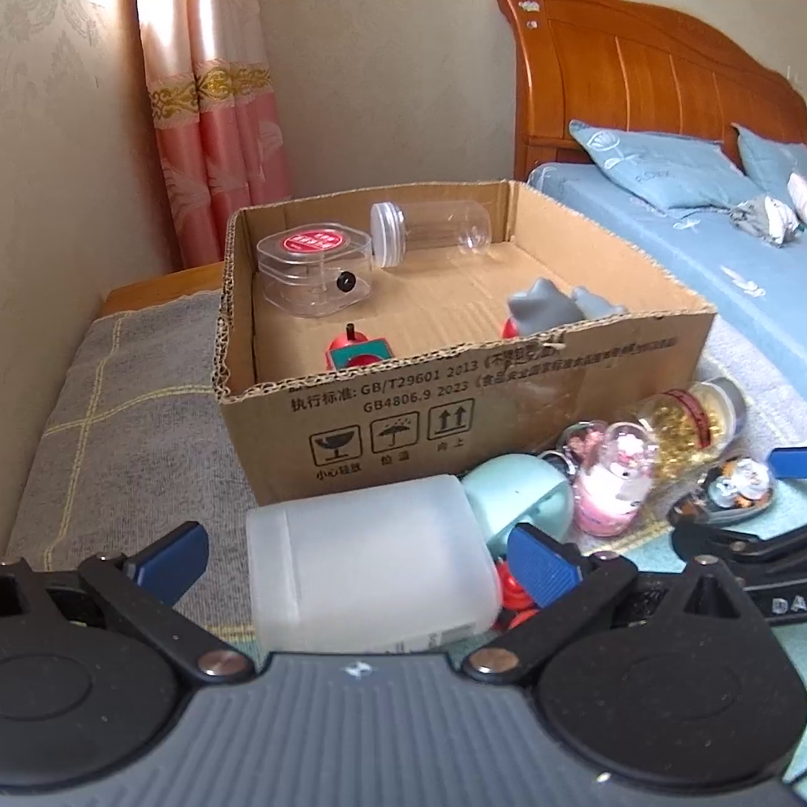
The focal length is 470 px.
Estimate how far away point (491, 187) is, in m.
0.372
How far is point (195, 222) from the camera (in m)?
0.641
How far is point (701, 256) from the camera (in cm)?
67.7
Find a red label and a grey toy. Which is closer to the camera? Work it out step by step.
Red label: pixel (313, 241), depth ~ 31.5 cm
Grey toy: pixel (540, 306), depth ~ 21.9 cm
Depths: 21.9 < 31.5
Answer: grey toy
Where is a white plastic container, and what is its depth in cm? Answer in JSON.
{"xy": [369, 559], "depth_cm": 15.4}
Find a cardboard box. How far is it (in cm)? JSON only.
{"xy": [462, 397], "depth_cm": 18.4}
